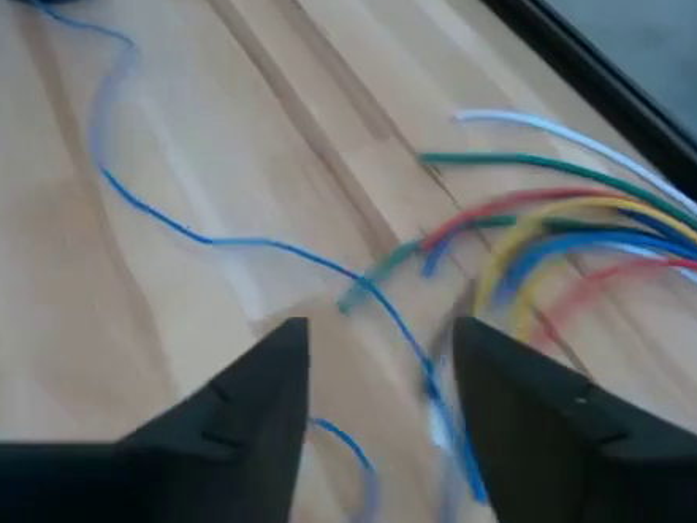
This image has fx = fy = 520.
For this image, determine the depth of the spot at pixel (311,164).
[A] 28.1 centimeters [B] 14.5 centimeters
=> A
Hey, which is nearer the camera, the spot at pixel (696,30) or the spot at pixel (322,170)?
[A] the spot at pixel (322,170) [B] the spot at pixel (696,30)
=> A
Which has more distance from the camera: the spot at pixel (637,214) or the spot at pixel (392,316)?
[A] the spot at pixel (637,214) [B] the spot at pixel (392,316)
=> A
